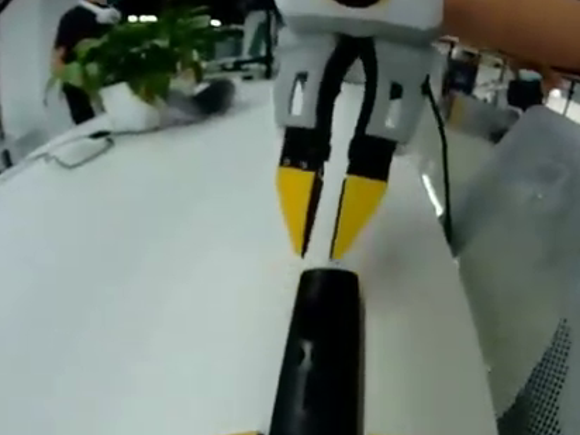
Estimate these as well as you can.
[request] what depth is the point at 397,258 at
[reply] About 8.6 in.
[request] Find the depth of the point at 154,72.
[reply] About 20.7 in.
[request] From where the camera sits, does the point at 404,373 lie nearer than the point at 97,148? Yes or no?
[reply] Yes.
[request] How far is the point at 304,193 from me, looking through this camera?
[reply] About 6.0 in.
